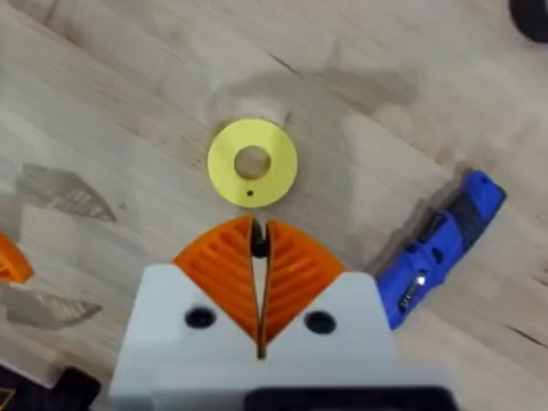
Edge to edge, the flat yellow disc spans 87 mm.
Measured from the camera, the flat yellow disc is 425 mm away.
